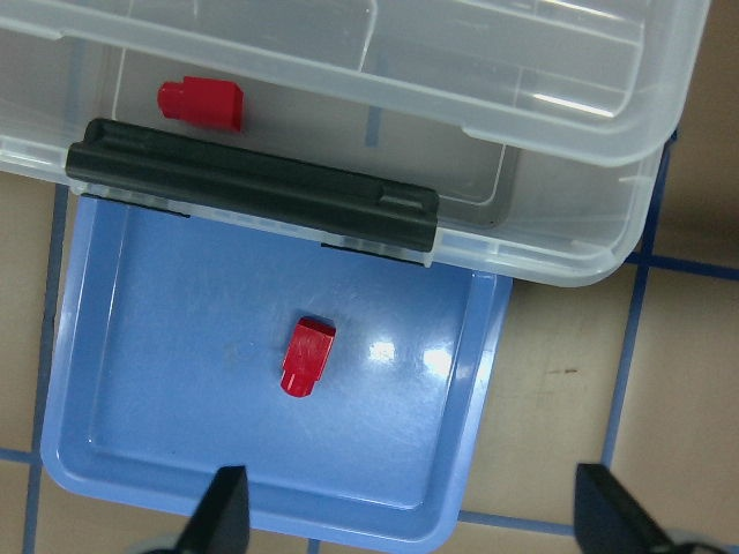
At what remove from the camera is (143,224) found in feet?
1.386

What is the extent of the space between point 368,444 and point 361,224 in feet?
0.812

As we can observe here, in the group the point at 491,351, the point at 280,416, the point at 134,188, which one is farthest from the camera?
the point at 280,416

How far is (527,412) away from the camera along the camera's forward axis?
17.53 inches

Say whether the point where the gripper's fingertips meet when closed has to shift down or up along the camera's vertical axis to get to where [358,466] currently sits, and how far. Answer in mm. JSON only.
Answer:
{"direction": "down", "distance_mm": 100}

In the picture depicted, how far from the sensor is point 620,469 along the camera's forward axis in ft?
1.487

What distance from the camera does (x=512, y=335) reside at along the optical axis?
440 millimetres

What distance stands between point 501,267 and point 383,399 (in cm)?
21.0

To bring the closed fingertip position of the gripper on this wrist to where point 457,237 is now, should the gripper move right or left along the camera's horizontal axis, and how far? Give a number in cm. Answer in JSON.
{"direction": "right", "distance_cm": 2.9}

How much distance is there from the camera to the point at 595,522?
0.432 ft

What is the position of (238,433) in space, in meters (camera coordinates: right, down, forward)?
(-0.112, 0.129, 0.439)

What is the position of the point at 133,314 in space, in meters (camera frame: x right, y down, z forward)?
(-0.193, 0.031, 0.428)

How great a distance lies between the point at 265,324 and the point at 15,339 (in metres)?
0.200

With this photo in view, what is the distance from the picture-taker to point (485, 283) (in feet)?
1.376

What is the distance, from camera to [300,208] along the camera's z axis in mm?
258

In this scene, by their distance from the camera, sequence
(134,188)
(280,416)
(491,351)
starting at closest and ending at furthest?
(134,188), (491,351), (280,416)

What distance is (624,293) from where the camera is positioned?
44.0 cm

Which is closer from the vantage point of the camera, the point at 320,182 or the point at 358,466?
the point at 320,182

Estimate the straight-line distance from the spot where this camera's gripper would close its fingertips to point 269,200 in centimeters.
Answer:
15.0

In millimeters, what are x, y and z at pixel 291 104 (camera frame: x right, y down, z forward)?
(-65, -135, 419)

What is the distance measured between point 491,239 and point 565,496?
0.983 ft

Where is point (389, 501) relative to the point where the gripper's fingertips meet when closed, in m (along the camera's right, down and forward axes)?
(0.001, 0.130, 0.286)

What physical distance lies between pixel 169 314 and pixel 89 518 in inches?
7.32

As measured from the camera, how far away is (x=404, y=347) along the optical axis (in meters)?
0.438

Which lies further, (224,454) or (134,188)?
(224,454)

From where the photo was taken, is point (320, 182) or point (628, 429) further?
point (628, 429)

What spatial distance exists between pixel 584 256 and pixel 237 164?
7.00 inches
